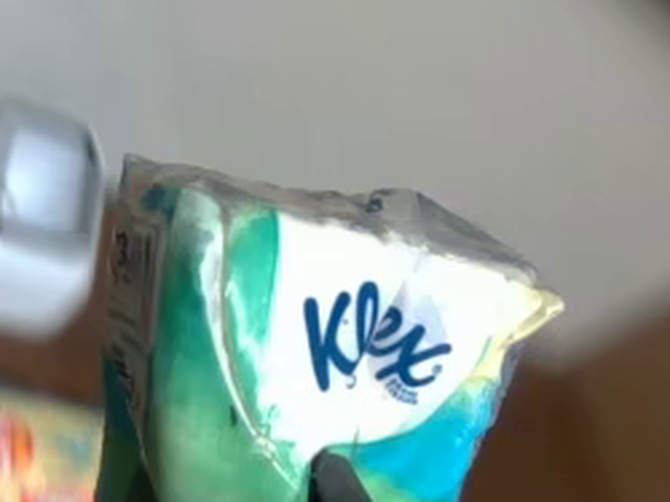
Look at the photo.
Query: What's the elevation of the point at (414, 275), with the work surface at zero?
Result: around 0.410 m
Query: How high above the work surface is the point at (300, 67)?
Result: around 0.174 m
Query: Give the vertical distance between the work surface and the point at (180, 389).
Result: around 0.394 m
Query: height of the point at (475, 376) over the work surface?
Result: around 0.406 m
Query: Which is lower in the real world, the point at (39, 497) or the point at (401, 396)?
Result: the point at (39, 497)
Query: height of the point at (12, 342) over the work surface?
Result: around 0.000 m
